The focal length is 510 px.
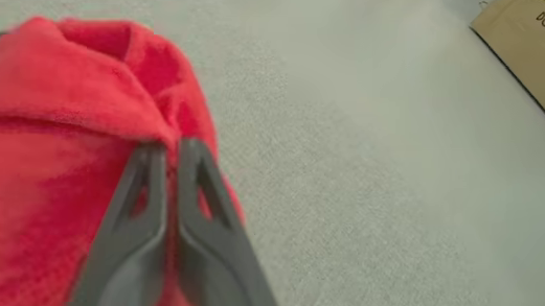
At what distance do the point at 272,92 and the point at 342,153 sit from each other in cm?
7.1

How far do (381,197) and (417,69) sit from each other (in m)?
1.495

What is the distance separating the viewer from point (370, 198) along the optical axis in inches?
15.69

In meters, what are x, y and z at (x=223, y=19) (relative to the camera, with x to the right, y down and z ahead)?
(-0.043, -0.120, 0.458)

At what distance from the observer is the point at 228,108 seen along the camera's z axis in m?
0.359

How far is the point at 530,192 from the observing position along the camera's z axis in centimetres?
162.9

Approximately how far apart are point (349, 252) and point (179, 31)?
0.201 metres

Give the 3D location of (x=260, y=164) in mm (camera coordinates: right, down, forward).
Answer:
(-8, 7, 339)

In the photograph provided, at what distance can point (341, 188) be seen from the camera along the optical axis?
1.252 ft

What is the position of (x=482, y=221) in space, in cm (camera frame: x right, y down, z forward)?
(49.5, 16.4, 138.1)

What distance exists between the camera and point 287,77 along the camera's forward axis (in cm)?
45.1

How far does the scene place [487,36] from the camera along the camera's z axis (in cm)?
224.8

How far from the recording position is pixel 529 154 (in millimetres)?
1807

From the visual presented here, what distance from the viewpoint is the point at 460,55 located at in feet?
6.878

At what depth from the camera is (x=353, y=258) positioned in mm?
337
